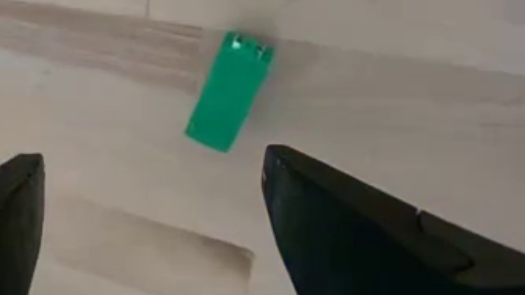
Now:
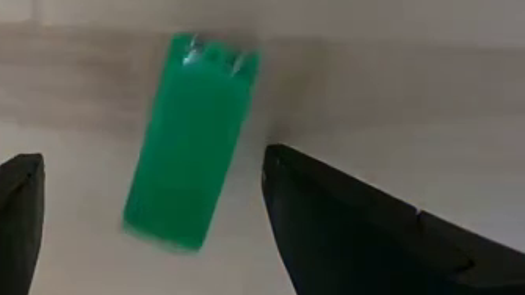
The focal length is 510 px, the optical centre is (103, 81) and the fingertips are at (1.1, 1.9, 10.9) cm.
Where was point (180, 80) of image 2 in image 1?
[227, 58]
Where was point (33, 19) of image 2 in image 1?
[145, 16]
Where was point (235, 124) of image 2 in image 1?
[256, 86]
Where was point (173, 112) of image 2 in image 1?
[221, 72]
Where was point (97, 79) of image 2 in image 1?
[178, 53]
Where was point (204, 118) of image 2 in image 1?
[238, 78]
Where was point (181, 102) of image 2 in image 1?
[226, 70]
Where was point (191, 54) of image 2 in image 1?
[235, 43]
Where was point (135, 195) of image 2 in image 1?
[192, 122]
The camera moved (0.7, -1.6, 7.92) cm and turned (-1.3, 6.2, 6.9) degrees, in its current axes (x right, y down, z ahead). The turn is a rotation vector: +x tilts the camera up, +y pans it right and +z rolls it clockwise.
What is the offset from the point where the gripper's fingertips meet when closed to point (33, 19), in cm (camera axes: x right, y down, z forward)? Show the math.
Same point in image 1: (145, 16)
Lens distortion: small
With the camera's turn undone = (145, 16) rotated by (1.3, -6.2, -6.9) degrees = (81, 3)
Shift in x = 81 - 33 = 48 px
Pixels from centre = 81 - 103 = -22 px
Depth = (focal length * move right - pixels from centre * move ahead) / shift = (510 * 0.7 - (-22) * 7.92) / 48 = (357 - (-174.24)) / 48 = 531.24 / 48 = 11.1 cm
Right of the camera = (x - centre x) * depth / focal length = (33 - 103) * 11.1 / 510 = -1.5 cm
Down from the camera = (y - centre y) * depth / focal length = (19 - 81) * 11.1 / 510 = -1.3 cm
From the fingertips = (right, down, depth) - fingertips = (-1.5, -1.3, 11.1) - (1.1, 1.9, 10.9) = (-2.6, -3.2, 0.2) cm
Is that point where the fingertips would close? no
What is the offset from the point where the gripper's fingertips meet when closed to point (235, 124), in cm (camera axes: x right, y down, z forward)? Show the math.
Same point in image 1: (256, 86)
Lens distortion: small
With the camera's turn undone = (256, 86) rotated by (1.3, -6.2, -6.9) degrees = (197, 60)
Shift in y = 60 - 124 = -64 px
Pixels from centre = 60 - 81 = -21 px
Depth = (focal length * move down - pixels from centre * move ahead) / shift = (510 * (-1.6) - (-21) * 7.92) / (-64) = (-816 - (-166.32)) / (-64) = -649.68 / (-64) = 10.2 cm
Right of the camera = (x - centre x) * depth / focal length = (235 - 103) * 10.2 / 510 = 2.6 cm
Down from the camera = (y - centre y) * depth / focal length = (124 - 81) * 10.2 / 510 = 0.9 cm
From the fingertips = (right, down, depth) - fingertips = (2.6, 0.9, 10.2) - (1.1, 1.9, 10.9) = (1.5, -1.0, -0.7) cm
Is that point where the fingertips would close? maybe
